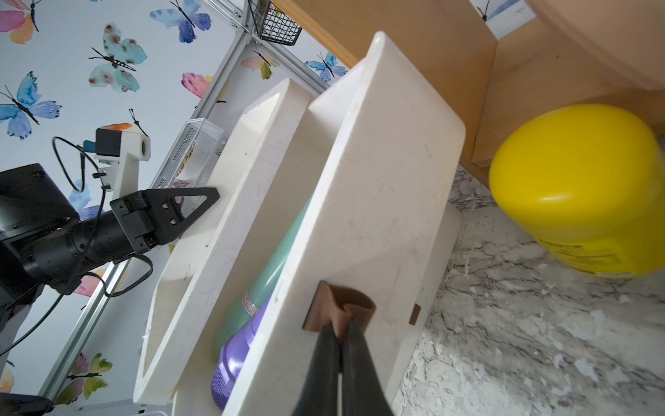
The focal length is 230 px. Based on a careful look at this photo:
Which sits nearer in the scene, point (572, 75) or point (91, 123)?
point (572, 75)

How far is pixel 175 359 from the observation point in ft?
0.577

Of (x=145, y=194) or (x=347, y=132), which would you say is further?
(x=145, y=194)

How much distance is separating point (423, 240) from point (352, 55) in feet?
0.438

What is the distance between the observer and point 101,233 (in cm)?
27.5

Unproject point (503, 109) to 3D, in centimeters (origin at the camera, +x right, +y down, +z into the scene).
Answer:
(16.5, -8.8, 22.7)

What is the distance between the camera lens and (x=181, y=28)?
63.5 cm

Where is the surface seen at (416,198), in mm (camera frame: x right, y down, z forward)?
(45, -4, 125)

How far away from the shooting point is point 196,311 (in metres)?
0.179

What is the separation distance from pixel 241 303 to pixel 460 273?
0.238m

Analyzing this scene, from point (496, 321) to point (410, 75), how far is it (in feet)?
0.753

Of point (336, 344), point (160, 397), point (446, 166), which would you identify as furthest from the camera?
point (160, 397)

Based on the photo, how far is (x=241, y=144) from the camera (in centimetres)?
33.7

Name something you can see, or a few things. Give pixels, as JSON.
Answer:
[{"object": "brown strap handle", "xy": [341, 302]}]

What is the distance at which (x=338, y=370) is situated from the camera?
7.5cm

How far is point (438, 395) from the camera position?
0.786 ft

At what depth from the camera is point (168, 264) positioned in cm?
32.8

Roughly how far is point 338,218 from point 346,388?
0.185 ft
